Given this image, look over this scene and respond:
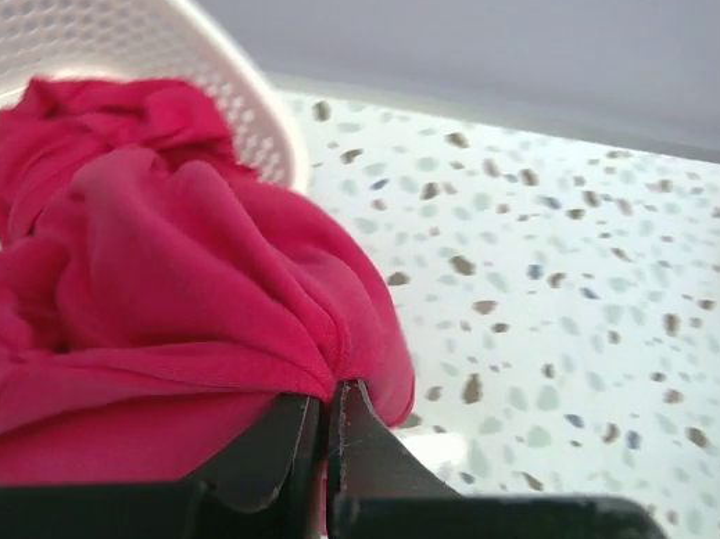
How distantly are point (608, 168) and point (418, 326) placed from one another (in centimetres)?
29.3

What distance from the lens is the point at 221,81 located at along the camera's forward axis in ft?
1.159

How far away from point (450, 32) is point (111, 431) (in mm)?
427

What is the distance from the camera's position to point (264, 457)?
0.082m

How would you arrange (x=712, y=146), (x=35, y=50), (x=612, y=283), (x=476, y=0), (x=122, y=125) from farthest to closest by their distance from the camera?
(x=712, y=146)
(x=612, y=283)
(x=476, y=0)
(x=35, y=50)
(x=122, y=125)

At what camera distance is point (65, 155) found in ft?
1.031

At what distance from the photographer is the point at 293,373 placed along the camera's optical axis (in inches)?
4.68

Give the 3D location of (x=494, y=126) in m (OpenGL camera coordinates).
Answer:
(0.129, 0.136, -0.520)

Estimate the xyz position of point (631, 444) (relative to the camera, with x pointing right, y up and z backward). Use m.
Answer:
(0.219, -0.140, -0.427)

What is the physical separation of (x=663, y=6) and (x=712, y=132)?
238 mm

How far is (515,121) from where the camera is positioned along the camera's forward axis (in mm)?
534

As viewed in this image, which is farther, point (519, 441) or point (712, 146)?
point (712, 146)

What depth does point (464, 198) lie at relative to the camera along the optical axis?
18.55 inches

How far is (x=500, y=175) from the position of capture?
19.53 inches

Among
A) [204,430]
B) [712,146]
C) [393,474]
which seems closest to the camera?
[393,474]

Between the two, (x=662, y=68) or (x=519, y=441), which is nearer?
(x=519, y=441)

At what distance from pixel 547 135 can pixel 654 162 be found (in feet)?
0.447

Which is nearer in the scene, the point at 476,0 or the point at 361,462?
the point at 361,462

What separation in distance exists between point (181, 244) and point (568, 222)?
43.7 centimetres

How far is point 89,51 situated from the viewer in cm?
38.1

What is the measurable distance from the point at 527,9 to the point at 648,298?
27.8 cm

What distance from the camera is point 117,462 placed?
127mm

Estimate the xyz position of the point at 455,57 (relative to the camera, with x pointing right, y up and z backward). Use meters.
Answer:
(0.085, 0.188, -0.483)
